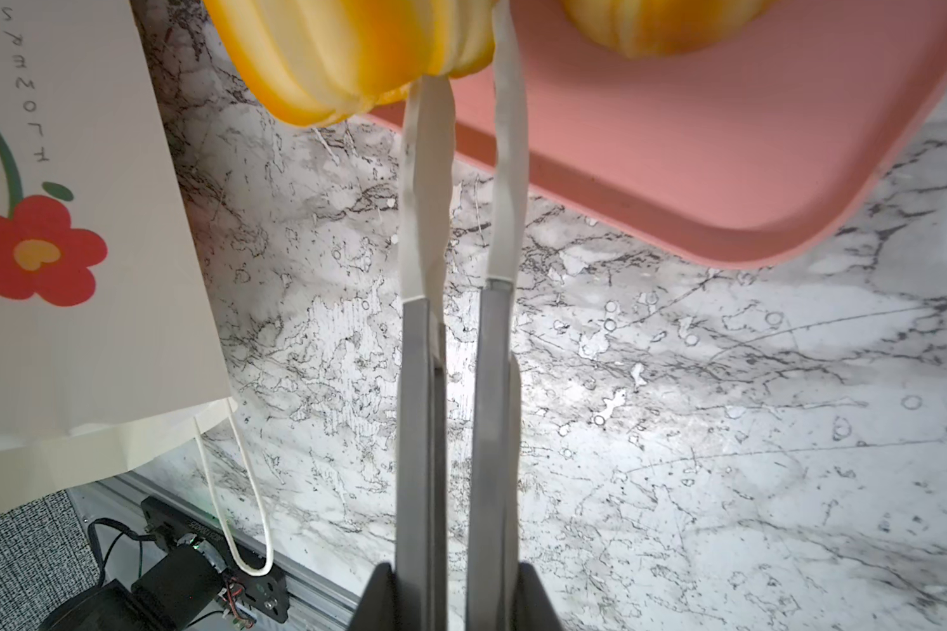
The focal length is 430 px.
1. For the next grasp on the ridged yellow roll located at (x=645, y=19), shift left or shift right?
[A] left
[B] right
B
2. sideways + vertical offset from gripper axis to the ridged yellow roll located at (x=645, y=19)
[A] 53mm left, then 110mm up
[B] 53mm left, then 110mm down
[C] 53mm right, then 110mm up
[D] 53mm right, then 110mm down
C
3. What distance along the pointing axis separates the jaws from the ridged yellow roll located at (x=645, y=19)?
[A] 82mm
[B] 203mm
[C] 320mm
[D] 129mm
A
